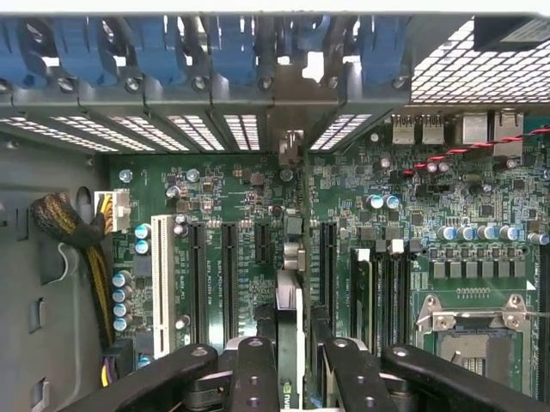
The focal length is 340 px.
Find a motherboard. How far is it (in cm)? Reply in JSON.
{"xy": [424, 259], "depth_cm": 21.6}
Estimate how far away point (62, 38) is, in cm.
8.6
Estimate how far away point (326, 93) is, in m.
0.107
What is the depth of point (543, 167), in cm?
21.7
